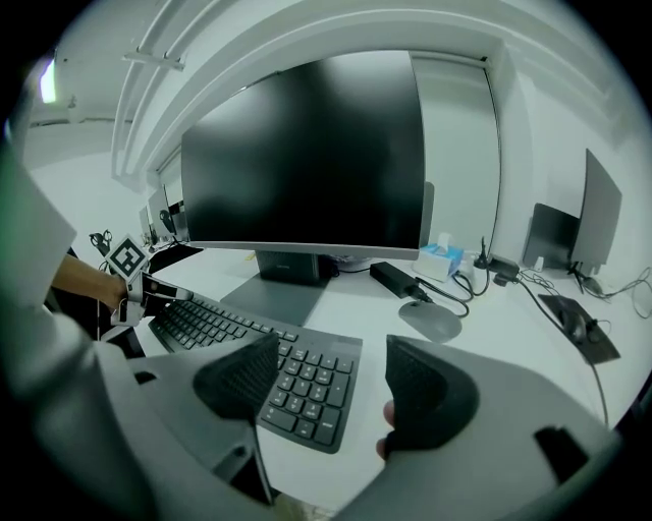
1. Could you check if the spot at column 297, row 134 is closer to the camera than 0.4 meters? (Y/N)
Y
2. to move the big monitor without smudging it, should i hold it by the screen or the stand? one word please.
stand
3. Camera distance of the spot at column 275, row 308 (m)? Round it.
0.28 meters
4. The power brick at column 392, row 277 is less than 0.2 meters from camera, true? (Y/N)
N
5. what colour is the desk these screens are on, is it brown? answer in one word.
white
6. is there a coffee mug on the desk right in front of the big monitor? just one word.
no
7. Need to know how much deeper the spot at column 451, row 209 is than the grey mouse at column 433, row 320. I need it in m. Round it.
0.36 meters
